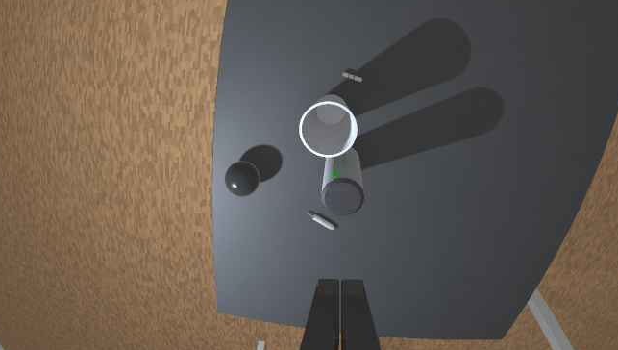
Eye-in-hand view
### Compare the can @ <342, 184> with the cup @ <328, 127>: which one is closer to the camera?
can

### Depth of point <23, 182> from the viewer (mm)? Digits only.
1682

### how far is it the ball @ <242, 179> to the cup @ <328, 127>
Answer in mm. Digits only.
149

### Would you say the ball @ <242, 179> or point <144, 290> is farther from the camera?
point <144, 290>

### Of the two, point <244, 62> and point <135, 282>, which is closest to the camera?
point <244, 62>

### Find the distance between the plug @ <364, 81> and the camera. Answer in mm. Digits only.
459

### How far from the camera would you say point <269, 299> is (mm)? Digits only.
661

